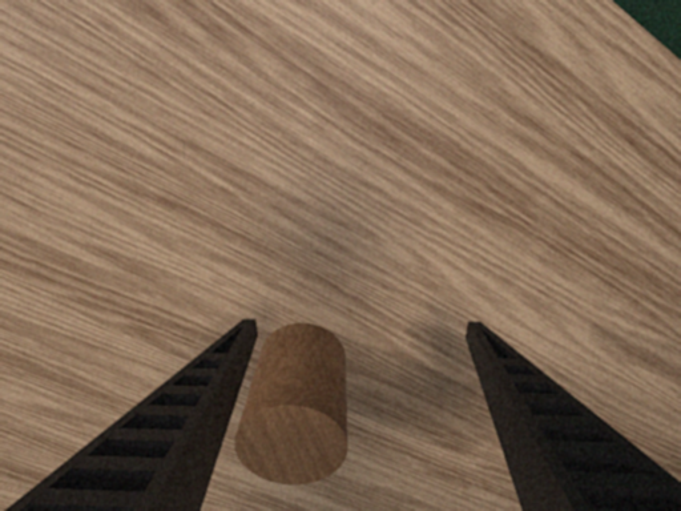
tool-frame up/down offset to the cylinder seen at (295, 407):
Down by 1 in.
sideways and up-down end effector shift to the spot at pixel (677, 429):
Right by 7 in; down by 4 in.
gripper tip distance to the spot at pixel (322, 119):
3 in.
fingertip advance needed to reach the spot at pixel (677, 429):
2 in.
required vertical TCP shift to the spot at pixel (398, 443), wrist frame:
Down by 4 in.
the cylinder seen at (295, 407) side relative to gripper (left/right):
Left.
